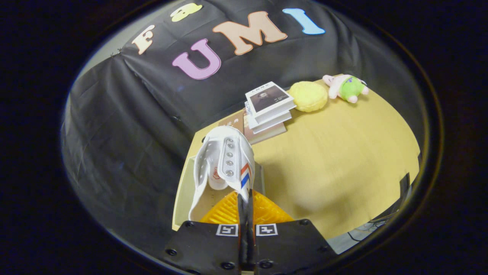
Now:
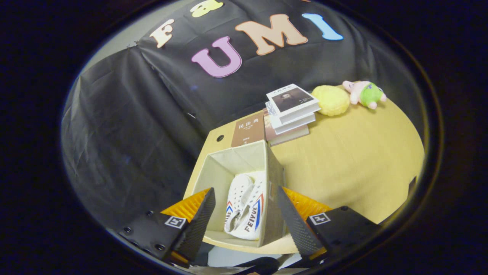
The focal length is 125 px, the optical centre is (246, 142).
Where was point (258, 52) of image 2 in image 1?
[236, 52]
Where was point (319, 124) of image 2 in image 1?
[296, 121]
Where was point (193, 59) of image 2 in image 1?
[174, 63]
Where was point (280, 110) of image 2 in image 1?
[256, 110]
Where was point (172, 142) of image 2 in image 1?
[160, 146]
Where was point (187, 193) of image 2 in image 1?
[178, 194]
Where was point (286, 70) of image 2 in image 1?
[266, 67]
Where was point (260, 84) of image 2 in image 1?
[241, 84]
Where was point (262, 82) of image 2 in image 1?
[242, 81]
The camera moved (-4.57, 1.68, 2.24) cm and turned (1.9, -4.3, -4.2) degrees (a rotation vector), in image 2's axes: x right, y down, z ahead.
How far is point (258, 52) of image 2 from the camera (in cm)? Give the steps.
Match in image 1: (236, 52)
Lens distortion: too large to triangulate
Estimated depth ≈ 56.7 cm
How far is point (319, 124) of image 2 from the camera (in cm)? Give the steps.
Match in image 1: (296, 121)
Lens distortion: too large to triangulate
Estimated depth ≈ 44.2 cm
